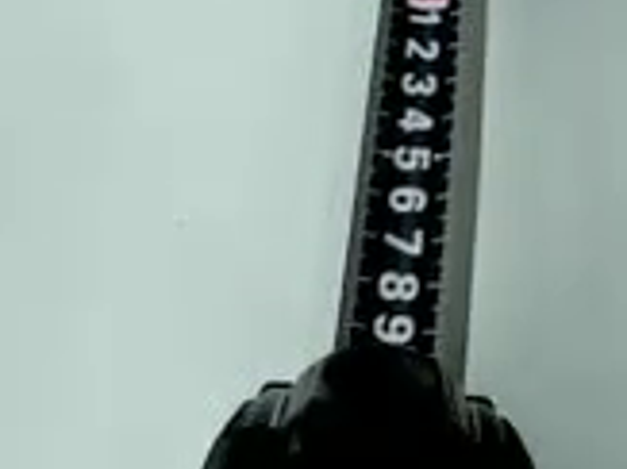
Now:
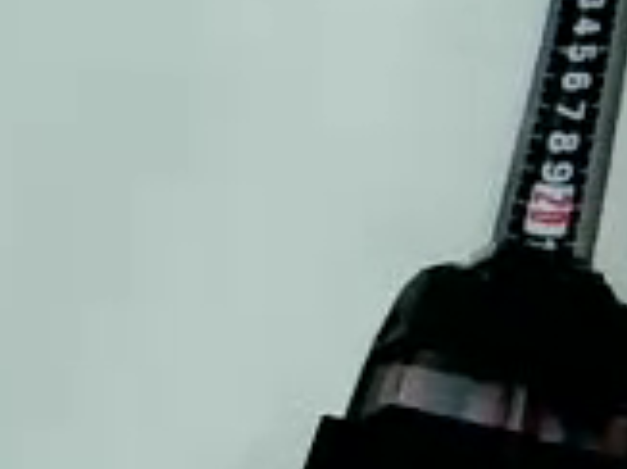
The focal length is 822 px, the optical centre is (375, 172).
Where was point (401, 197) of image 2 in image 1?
[249, 264]
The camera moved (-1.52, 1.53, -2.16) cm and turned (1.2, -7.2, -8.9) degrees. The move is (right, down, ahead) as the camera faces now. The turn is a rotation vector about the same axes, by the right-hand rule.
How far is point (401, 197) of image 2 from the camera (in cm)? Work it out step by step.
In image 1: (249, 264)
Lens distortion: small
Corrected for the turn = (249, 264) rotated by (-1.2, 7.2, 8.9) degrees = (339, 268)
Disparity in y = 268 − 197 = 71 px
Pixels from centre = 268 − 172 = 96 px
Depth = (focal length × move down − pixels from centre × move ahead) / disparity = (822 × 1.53 − 96 × (-2.16)) / 71 = (1257.66 − (-207.36)) / 71 = 1465.02 / 71 = 20.6 cm
